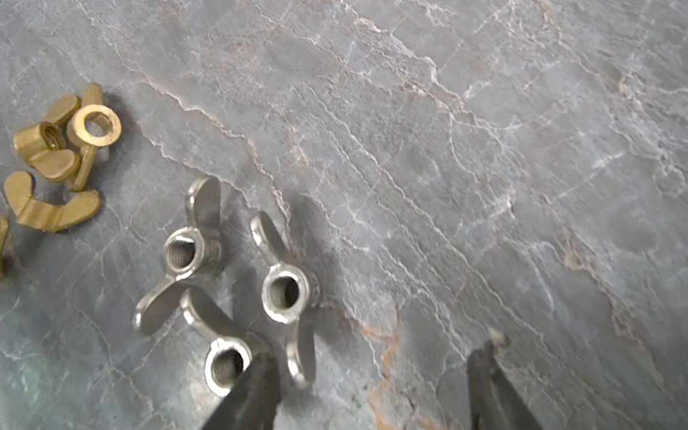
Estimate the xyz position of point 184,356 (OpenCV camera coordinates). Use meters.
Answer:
(-0.061, 0.049, 0.166)

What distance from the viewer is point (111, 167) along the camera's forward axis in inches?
7.44

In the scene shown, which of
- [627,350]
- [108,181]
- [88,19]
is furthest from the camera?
[88,19]

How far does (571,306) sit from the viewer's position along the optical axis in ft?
0.460

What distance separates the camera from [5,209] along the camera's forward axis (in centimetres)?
19.7

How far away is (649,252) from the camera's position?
0.137 meters

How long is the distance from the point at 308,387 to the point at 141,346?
0.229ft

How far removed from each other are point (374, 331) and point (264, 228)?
53 millimetres

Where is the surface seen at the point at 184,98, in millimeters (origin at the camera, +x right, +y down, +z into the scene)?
(-75, -53, 188)

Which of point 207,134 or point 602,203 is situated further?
point 207,134

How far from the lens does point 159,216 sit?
179 mm

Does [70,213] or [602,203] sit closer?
[602,203]

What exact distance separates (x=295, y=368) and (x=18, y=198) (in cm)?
14.3

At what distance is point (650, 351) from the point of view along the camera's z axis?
0.133 m

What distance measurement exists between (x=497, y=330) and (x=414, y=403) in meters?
0.037

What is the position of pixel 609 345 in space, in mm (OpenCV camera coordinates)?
(88, 39, 136)

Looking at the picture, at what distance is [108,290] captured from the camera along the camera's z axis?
178mm

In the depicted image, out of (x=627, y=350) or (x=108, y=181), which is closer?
(x=627, y=350)

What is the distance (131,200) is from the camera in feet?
0.602

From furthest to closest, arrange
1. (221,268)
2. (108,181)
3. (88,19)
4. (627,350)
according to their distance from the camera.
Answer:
(88,19) > (108,181) > (221,268) > (627,350)

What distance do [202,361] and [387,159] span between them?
10.1 centimetres

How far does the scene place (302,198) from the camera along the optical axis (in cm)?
16.7

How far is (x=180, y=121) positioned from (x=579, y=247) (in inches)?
6.83
